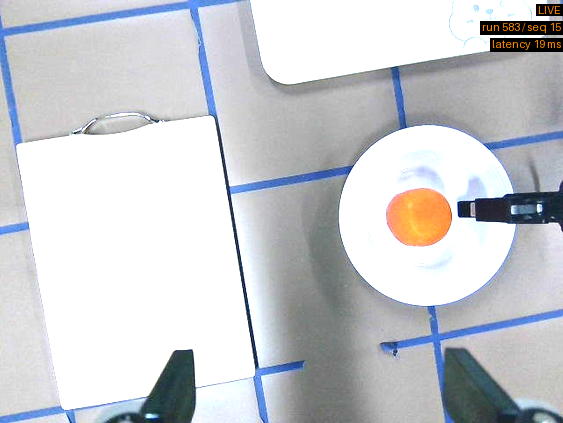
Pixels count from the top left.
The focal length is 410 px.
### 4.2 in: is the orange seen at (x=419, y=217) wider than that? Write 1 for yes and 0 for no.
0

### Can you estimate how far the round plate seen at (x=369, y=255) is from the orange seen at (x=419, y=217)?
roughly 3.1 in

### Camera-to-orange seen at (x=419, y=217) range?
roughly 18.3 in

